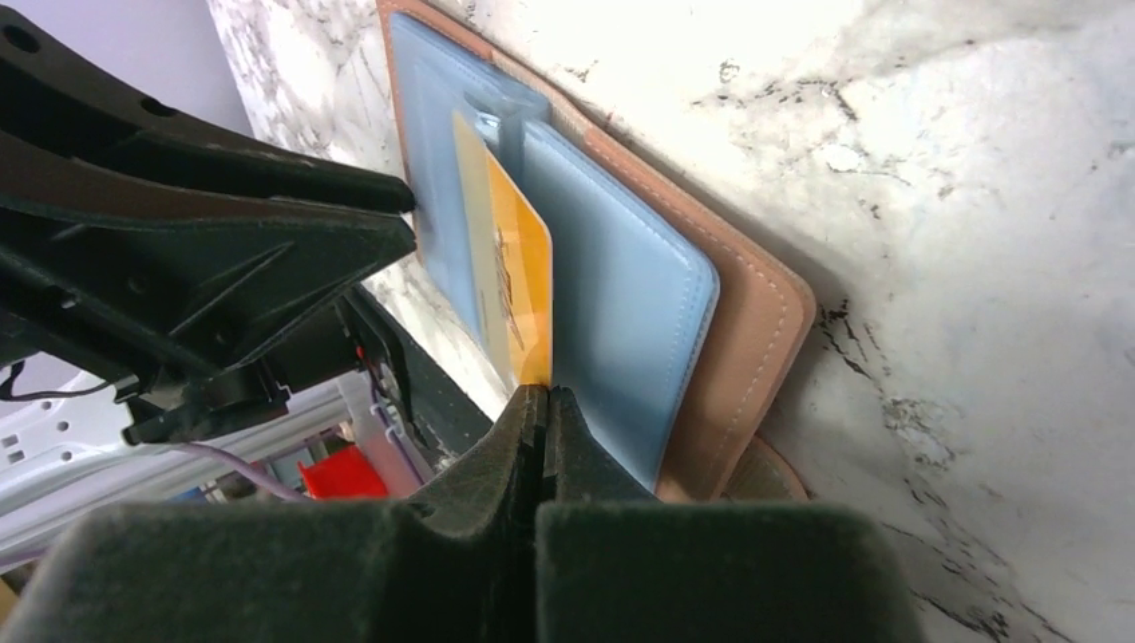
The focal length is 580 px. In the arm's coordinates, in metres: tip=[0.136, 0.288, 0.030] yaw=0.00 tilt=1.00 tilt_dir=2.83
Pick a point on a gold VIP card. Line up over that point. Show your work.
Gold VIP card: at (510, 240)
Where the gripper would land: (610, 371)
Offset right in the image ~ -0.016 m
Offset up in the image ~ 0.038 m
Image right, in the arm's axes = (cos(yaw), sin(yaw)) = (cos(0.00), sin(0.00)) = (1.000, 0.000)
Image up, in the arm's axes = (-sin(yaw), cos(yaw)) = (0.000, 1.000)
Move = offset right * image right + offset up * image up = -0.016 * (1.000, 0.000) + 0.038 * (0.000, 1.000) = (-0.016, 0.038) m
Goal = tip + move = (0.136, 0.288) + (-0.016, 0.038) = (0.120, 0.326) m
Length of the move = sqrt((-0.016)**2 + 0.038**2) = 0.041 m
Already lined up (within 0.02 m)? 0.041 >= 0.02, so no
